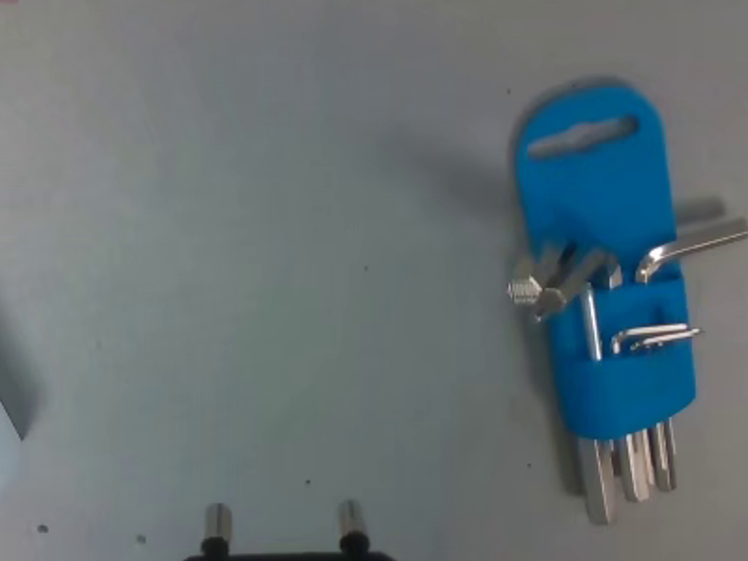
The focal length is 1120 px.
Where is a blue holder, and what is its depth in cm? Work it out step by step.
Position in the image: (597, 195)
Edges: (580, 91), (629, 433)
Size in the image = sqrt((629 - 580)^2 + (433 - 91)^2) = 345 px
Real size ≈ 11.1 cm
Depth = focal length * real size / size in the image = 1120 * 11.1 / 345 = 36.0 cm
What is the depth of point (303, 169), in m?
0.353
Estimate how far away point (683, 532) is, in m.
0.419
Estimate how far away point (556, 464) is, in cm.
40.4
